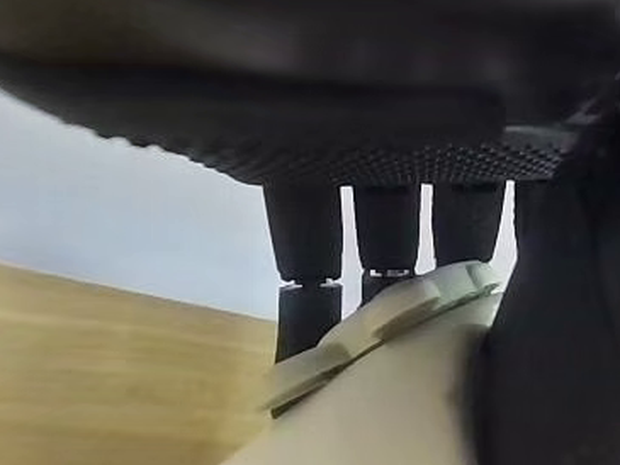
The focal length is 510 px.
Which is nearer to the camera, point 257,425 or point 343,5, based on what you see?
point 343,5

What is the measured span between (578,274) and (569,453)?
0.022 m

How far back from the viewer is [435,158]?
76 mm

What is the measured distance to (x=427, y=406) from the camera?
73 millimetres

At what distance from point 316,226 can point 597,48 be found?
0.258ft

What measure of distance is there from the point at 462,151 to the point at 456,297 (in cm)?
3.3

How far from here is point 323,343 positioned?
0.103 meters

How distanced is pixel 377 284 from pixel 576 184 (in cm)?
7.5

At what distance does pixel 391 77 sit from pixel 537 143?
0.022 metres

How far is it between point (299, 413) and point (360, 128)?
43 mm

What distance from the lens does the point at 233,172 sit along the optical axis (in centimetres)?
8.5

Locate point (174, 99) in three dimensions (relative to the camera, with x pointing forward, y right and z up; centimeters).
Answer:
(6.5, -1.5, 1.5)

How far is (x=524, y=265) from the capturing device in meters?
0.066

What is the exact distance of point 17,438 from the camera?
18.5 centimetres

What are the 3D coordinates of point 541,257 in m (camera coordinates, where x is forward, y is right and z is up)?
(0.062, 0.029, -0.003)

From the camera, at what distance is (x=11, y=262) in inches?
8.34

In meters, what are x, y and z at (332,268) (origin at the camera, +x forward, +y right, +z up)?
(0.134, 0.006, -0.009)

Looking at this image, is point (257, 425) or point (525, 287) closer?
point (525, 287)

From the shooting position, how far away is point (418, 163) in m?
0.077

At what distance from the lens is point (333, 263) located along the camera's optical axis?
13.3 cm

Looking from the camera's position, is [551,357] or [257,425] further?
[257,425]
